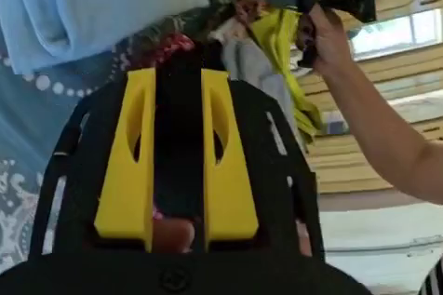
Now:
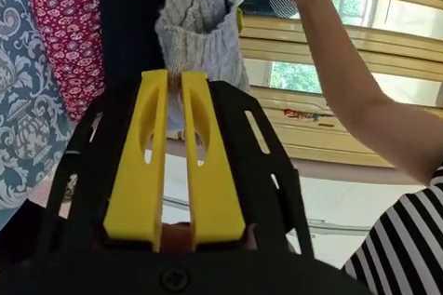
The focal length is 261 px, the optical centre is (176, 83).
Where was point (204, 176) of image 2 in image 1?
moved
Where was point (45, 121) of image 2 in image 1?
hidden
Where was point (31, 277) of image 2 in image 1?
on the gripper
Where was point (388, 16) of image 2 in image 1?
out of view
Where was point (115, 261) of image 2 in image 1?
on the gripper
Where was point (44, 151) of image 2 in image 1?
out of view
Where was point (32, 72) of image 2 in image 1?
hidden
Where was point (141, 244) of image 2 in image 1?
on the gripper
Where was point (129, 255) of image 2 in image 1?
on the gripper
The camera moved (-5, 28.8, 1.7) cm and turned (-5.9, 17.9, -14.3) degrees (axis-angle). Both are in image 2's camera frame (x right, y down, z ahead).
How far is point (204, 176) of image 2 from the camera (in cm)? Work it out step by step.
Match in image 1: it moved, so can't triangulate
Depth: about 7.6 cm
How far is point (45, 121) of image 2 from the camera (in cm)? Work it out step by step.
Match in image 1: hidden, so can't triangulate
Depth: about 42.0 cm
